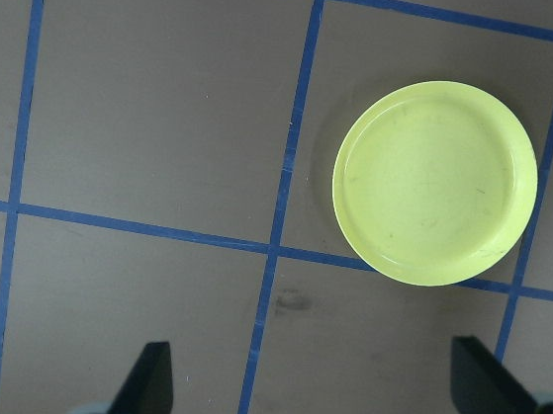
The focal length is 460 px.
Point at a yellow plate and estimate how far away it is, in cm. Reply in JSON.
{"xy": [434, 182], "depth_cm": 41.7}
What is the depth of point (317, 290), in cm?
43.3
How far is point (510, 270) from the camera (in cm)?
43.3
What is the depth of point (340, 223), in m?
0.407
